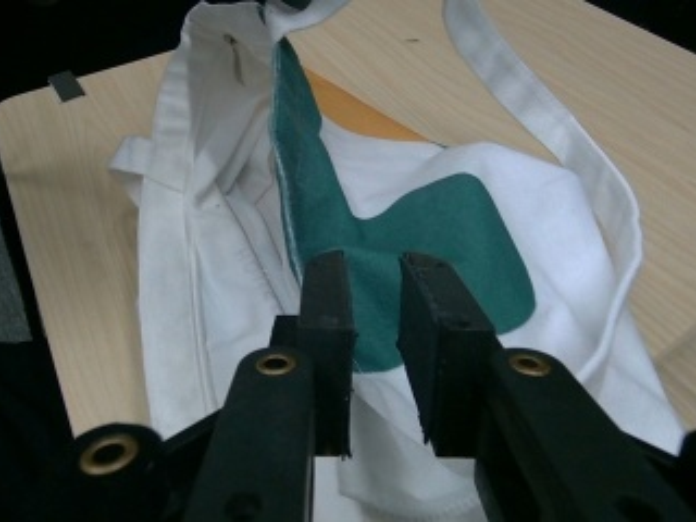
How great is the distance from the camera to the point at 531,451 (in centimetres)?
5.8

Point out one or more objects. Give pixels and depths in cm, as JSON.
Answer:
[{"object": "bag", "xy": [199, 283], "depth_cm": 26.3}]

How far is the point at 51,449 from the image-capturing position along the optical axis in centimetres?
28.2

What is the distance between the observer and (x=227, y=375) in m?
0.23

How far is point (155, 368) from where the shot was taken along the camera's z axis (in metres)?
0.22

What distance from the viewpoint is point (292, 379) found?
67 millimetres

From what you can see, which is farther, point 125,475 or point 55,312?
point 55,312

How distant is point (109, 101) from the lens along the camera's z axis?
0.40 metres

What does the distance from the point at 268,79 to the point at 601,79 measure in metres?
0.30

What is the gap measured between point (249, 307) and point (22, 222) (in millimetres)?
180

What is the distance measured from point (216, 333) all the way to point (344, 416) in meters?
0.18

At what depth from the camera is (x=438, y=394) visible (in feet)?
0.26

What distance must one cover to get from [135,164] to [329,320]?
24.6cm

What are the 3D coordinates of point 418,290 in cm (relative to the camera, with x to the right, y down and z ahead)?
(1.3, 0.6, 9.0)

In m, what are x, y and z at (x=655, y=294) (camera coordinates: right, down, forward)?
(0.186, 0.020, 0.291)

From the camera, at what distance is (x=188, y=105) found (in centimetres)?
30.9

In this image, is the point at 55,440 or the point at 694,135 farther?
the point at 694,135

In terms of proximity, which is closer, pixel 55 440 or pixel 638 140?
pixel 55 440
